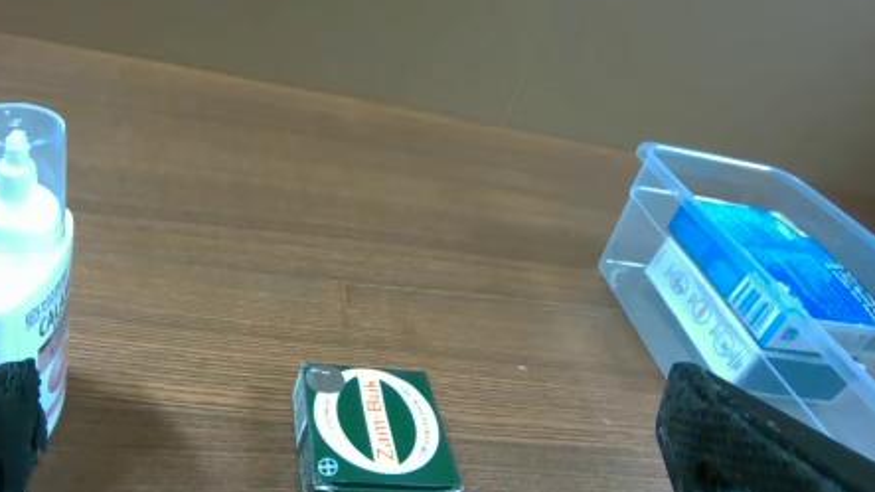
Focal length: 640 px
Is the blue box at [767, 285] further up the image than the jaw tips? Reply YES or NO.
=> YES
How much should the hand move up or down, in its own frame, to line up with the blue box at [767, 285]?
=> 138 millimeters down
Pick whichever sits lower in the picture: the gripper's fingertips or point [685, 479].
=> Point [685, 479]
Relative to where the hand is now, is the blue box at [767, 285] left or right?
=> Right
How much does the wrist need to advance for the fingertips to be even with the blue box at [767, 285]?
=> 213 millimeters
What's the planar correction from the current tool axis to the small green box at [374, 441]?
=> 8 millimeters right, 143 millimeters down
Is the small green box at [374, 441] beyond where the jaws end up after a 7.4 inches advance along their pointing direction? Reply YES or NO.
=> NO
